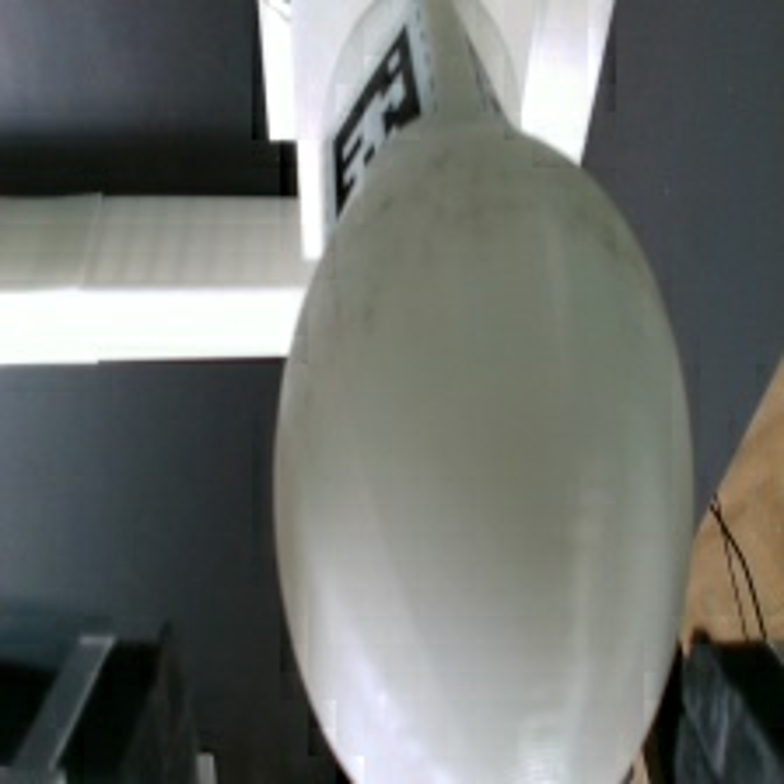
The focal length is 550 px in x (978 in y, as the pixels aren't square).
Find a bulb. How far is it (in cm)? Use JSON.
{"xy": [474, 456], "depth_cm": 6.2}
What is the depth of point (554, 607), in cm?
6.0
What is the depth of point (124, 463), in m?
0.28
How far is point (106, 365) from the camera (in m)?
0.25
